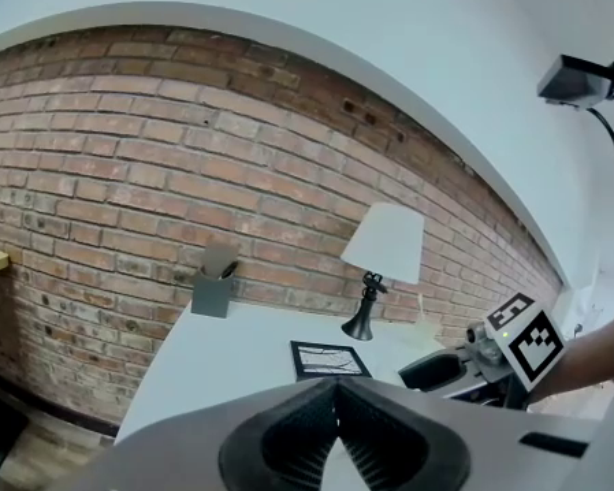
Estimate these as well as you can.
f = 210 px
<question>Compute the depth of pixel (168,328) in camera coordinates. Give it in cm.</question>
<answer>51.8 cm</answer>
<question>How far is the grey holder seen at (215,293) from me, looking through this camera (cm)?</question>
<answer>44.2 cm</answer>
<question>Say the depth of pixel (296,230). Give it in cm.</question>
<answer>57.6 cm</answer>
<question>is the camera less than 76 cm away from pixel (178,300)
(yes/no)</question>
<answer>yes</answer>
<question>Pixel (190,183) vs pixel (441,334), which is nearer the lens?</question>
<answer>pixel (190,183)</answer>
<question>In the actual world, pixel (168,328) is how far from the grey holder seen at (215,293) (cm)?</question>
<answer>24.4 cm</answer>
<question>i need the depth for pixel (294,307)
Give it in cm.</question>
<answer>60.2 cm</answer>
